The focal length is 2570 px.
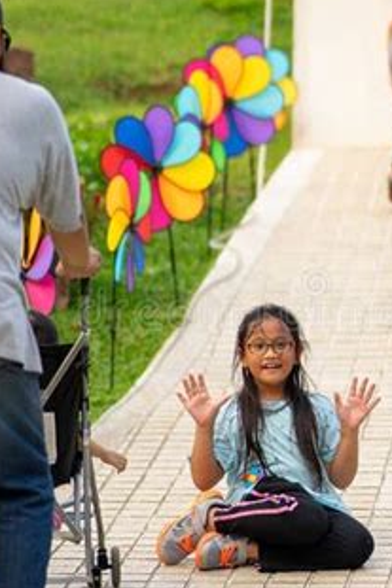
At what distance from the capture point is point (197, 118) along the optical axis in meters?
13.1

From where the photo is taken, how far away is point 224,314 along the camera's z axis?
471 inches

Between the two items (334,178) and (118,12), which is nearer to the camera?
(334,178)

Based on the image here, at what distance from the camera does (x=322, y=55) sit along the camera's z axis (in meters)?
17.4

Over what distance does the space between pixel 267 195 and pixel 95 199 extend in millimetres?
1867

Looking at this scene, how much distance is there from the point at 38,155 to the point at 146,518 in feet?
8.13

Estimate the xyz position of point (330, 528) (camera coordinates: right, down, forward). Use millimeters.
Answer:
(401, 700, 7652)

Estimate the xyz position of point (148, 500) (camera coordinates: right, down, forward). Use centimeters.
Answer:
(-16, 70, 876)

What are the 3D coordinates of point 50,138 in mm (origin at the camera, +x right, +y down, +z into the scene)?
(-357, -380, 6298)

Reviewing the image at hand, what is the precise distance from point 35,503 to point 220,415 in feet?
5.27

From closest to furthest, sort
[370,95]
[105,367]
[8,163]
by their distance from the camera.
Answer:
[8,163]
[105,367]
[370,95]

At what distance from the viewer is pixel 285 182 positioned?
51.1 feet

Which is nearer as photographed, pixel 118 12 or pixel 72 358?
pixel 72 358

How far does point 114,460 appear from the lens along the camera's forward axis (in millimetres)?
7622

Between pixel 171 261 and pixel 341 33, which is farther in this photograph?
pixel 341 33

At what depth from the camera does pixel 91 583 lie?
23.2 feet

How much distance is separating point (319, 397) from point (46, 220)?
173 cm

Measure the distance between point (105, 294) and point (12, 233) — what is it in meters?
6.72

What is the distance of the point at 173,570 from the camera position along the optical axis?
7817mm

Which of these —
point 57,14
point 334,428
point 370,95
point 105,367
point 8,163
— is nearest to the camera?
point 8,163

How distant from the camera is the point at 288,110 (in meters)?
18.3

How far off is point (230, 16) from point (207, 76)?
9057 mm

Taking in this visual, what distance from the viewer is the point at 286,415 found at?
7.82m
